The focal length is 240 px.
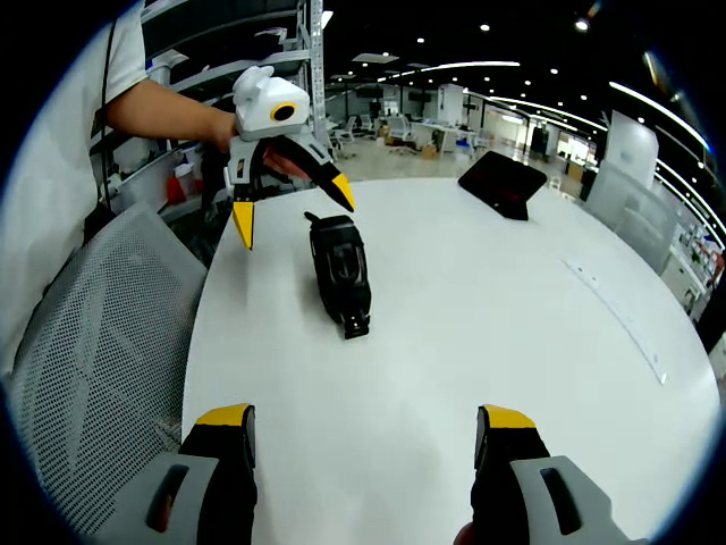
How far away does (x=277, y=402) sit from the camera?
17.1cm

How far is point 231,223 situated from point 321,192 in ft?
0.694

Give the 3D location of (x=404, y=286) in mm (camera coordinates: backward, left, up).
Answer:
(-270, -43, 3)

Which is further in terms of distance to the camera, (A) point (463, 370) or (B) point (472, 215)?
(B) point (472, 215)

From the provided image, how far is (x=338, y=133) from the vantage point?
14.026 ft

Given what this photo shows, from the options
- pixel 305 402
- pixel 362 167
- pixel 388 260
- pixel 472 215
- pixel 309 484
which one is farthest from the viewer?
pixel 362 167

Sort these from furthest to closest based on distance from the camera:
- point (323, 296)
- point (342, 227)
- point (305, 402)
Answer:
1. point (323, 296)
2. point (342, 227)
3. point (305, 402)

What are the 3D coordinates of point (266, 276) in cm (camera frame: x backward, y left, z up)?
(-29.1, 12.9, 1.6)

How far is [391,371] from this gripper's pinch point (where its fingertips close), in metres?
0.071

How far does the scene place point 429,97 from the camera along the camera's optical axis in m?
4.091

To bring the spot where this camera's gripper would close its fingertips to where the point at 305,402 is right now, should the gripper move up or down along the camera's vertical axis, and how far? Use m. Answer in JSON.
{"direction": "down", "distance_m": 0.029}

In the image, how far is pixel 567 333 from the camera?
0.207 meters

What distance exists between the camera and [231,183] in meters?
0.208

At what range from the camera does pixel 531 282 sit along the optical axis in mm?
273

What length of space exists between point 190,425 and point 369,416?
0.160 m

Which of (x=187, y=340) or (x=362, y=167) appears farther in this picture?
(x=362, y=167)

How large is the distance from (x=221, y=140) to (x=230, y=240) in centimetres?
19.9

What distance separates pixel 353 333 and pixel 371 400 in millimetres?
65

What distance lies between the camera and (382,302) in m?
0.252

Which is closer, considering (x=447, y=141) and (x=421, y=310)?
(x=421, y=310)

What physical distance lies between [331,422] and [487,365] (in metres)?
0.143

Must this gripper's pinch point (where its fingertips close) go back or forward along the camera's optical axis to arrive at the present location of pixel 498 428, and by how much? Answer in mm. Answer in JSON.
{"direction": "back", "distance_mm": 59}

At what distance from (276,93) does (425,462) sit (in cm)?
34.5

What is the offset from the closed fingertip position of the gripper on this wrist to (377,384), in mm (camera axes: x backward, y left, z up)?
(-60, -5, -16)

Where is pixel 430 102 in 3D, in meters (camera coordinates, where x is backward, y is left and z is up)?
(-4.139, -1.466, 4.260)

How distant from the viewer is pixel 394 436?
5.99 inches

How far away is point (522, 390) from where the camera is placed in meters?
0.168
